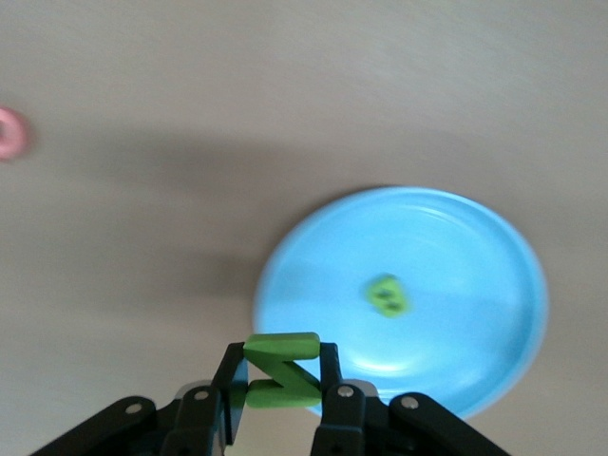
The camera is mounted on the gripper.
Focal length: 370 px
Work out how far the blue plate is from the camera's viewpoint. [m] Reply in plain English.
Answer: About 0.272 m from the camera.
